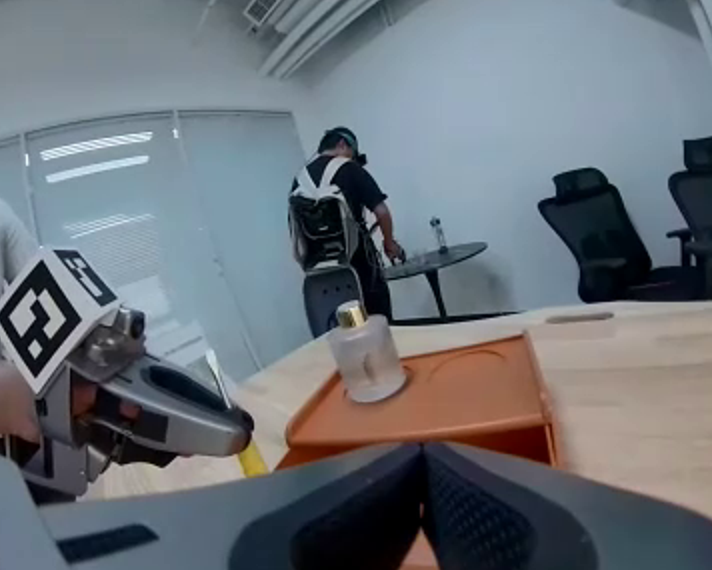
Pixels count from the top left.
### Camera distance of pixel (x=327, y=97) in cm? Answer in JSON.
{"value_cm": 266}

### Find the distance between pixel (x=535, y=67) and the camera. (Unit: cm) Answer in JSON.
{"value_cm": 144}

### 500 cm — is pixel (x=229, y=171) closer than that to the camera? Answer in JSON.
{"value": true}

### Which is closest to the camera between pixel (x=301, y=83) and pixel (x=523, y=95)? Answer in JSON.
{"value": "pixel (x=523, y=95)"}

### How far away does pixel (x=427, y=311) sit from the point where this was shot in cm? Answer in JSON.
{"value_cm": 255}

### Guess how far pixel (x=429, y=259) is from the lens. (Unit: cm) Answer in JSON.
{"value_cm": 191}

### Please compute the straight-line distance between pixel (x=523, y=95) and pixel (x=429, y=259). (Unit: cm) Answer in JSON.
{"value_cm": 126}

